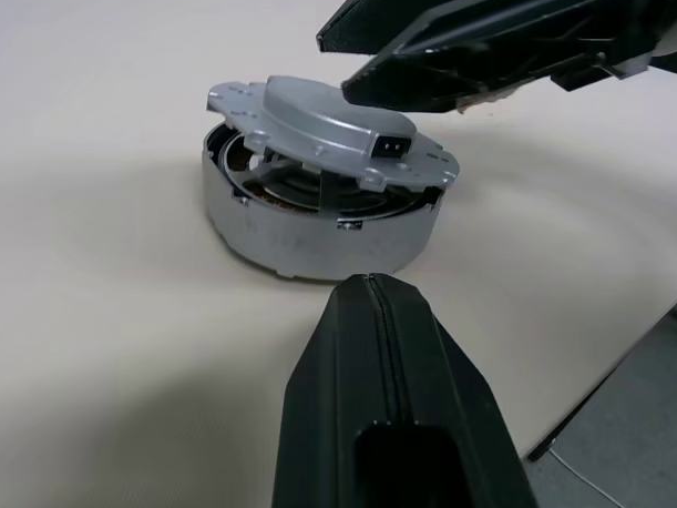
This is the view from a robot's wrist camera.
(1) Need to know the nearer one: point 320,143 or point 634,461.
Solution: Point 320,143 is nearer.
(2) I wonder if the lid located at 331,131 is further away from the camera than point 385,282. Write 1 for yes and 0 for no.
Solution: 1
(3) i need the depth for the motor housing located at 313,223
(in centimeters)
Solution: I'd say 13.1 cm.
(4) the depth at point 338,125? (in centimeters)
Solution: Approximately 12.7 cm.
